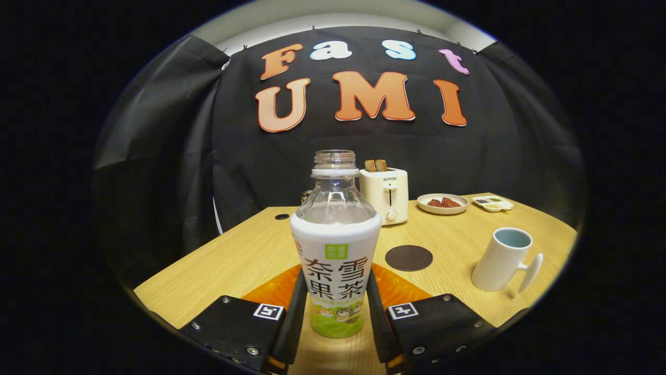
Of the orange mat at <276, 289> and the wooden table at <244, 255>, the lower depth value goes to the orange mat.
Looking through the camera, the cream toaster at <385, 195> is about 41.5 centimetres away.
The orange mat at <276, 289> and the cream toaster at <385, 195> sit about 36.6 centimetres from each other.
